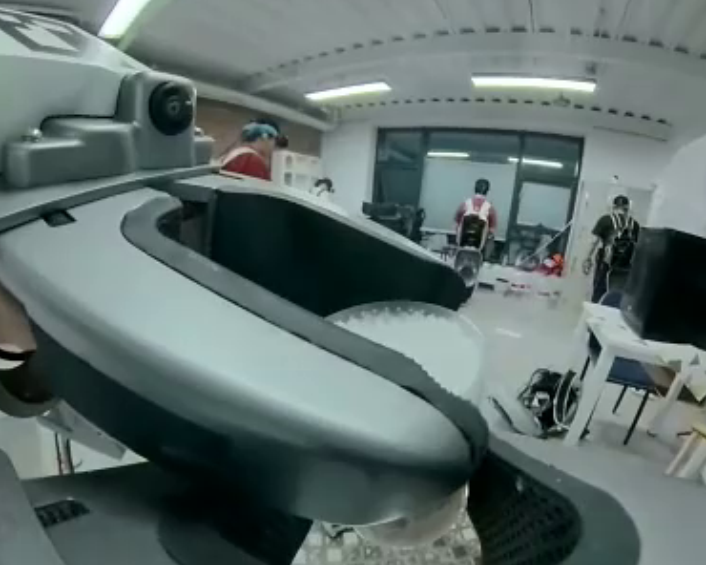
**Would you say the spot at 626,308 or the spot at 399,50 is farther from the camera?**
The spot at 399,50 is the more distant one.

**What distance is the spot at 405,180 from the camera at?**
Roughly 4.82 m.

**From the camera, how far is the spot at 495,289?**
Close to 3.99 m.

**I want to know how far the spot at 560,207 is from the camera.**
About 3.55 m.

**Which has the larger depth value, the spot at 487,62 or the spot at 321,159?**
My answer is the spot at 321,159.

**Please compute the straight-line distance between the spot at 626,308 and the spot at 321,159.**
They're about 5.31 m apart.

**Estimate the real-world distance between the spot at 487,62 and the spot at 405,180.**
Just about 2.48 m.

